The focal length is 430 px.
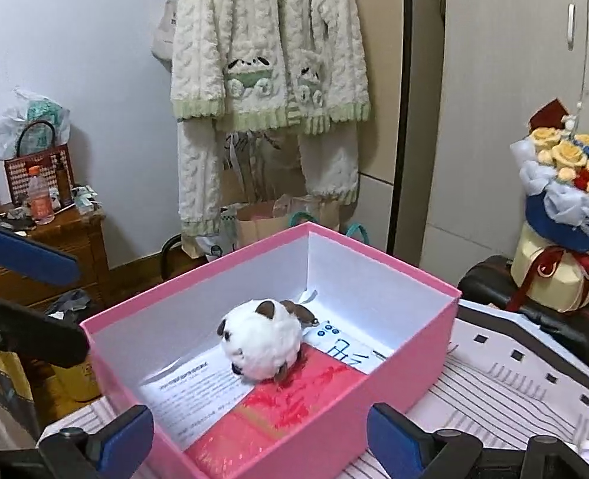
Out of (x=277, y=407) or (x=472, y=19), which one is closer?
(x=277, y=407)

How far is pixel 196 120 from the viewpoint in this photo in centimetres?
110.0

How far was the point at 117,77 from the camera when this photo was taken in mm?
1463

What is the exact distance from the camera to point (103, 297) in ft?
4.33

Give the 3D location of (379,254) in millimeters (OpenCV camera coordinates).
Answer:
(89, 15, 457)

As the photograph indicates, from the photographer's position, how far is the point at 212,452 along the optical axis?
0.35 m

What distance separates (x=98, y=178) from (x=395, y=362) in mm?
1521

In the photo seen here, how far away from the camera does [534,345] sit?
0.51 m

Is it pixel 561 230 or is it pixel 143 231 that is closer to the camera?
pixel 561 230

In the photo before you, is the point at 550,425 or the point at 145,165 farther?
the point at 145,165

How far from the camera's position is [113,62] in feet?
4.70

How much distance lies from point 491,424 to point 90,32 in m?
1.61

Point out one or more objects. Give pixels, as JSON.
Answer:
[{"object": "wooden nightstand", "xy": [59, 247]}]

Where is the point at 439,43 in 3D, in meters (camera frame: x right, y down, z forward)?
(0.448, -0.618, 1.216)

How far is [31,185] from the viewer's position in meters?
1.12

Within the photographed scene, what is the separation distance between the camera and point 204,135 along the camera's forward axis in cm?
113.2

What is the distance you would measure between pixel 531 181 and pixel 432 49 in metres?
0.70

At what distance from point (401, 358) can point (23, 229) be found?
1180mm
